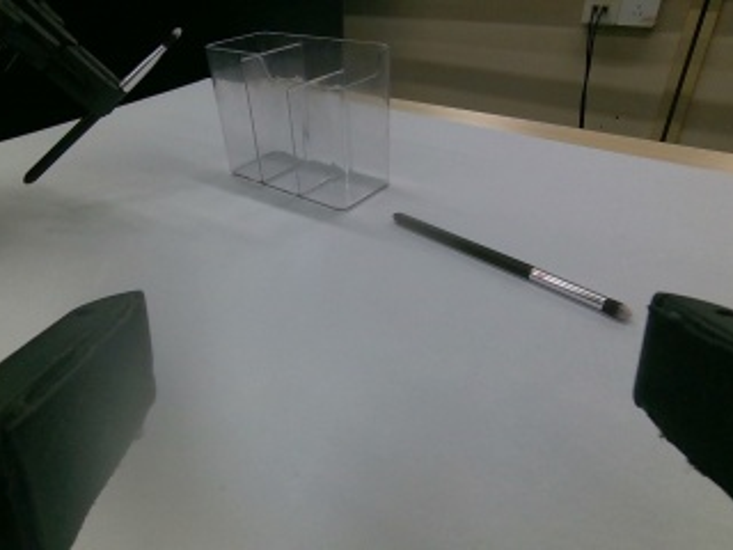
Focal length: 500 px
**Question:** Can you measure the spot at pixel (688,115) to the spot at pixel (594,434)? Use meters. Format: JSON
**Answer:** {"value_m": 1.409}

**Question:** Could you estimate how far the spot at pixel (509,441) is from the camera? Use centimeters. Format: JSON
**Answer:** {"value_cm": 19.4}

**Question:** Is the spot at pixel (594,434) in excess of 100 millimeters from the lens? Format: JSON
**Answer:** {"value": true}

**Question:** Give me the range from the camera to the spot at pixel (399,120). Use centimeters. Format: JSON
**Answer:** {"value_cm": 50.4}

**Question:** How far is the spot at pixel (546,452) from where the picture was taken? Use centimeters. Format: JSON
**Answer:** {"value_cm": 18.9}

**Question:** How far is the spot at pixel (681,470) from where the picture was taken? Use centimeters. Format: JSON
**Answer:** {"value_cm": 18.0}

